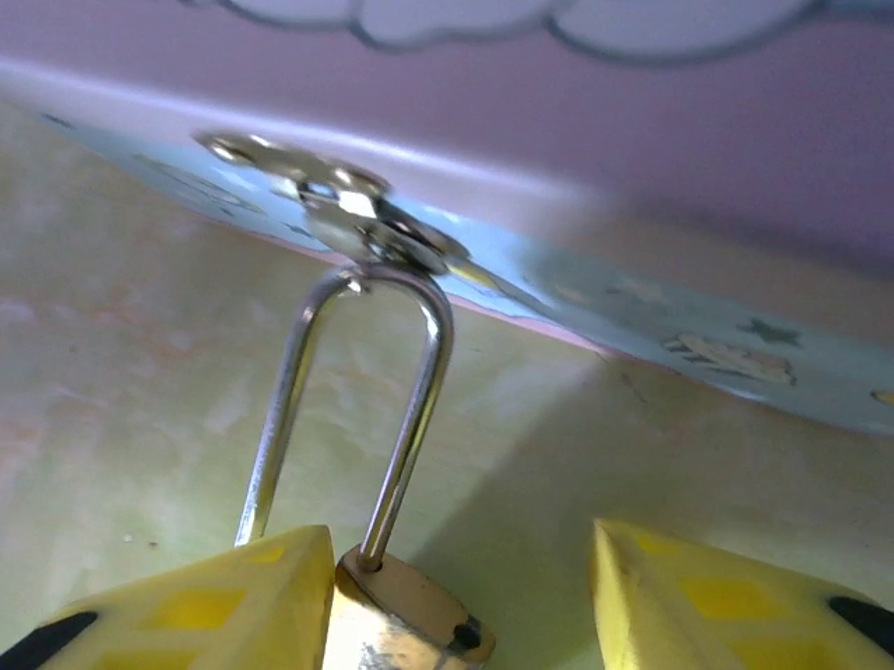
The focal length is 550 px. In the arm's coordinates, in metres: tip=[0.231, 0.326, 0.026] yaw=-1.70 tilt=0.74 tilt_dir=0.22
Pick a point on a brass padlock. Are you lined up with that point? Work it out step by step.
Brass padlock: at (398, 621)
Spot straight below the gripper: (482, 539)
Error right in the picture ≈ -0.010 m
Error up in the picture ≈ -0.010 m
Picture right, in the arm's axes = (cos(yaw), sin(yaw)) = (cos(-1.70), sin(-1.70)) = (-0.129, -0.992)
Picture up, in the arm's axes = (-sin(yaw), cos(yaw)) = (0.992, -0.129)
Move = error right * picture right + error up * picture up = -0.010 * (-0.129, -0.992) + (-0.010) * (0.992, -0.129) = (-0.009, 0.011) m
New position = tip + move = (0.231, 0.326) + (-0.009, 0.011) = (0.222, 0.337) m
Distance to move = sqrt((-0.009)^2 + 0.011^2) = 0.014 m
Lined up (within 0.02 m)? 0.014 < 0.02, so yes
